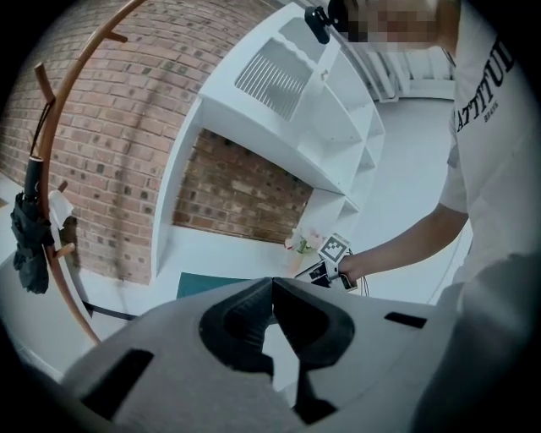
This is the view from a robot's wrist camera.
* **the spot at pixel x=357, y=137 depth (centimetres):** 53
* **camera range to the spot at pixel x=314, y=182 (centimetres):** 64
* **d(the spot at pixel x=252, y=166, the spot at pixel x=228, y=114) (centimetres):** 36
* **depth at the spot at pixel x=188, y=198 (centimetres):** 53
* **the spot at pixel x=252, y=166 camera range (centimetres):** 63
* **the spot at pixel x=357, y=137 to the spot at pixel x=199, y=227 dist (centimetres):** 95
* **3D dist the spot at pixel x=188, y=198 to the spot at pixel x=314, y=182 (centimetres):** 63
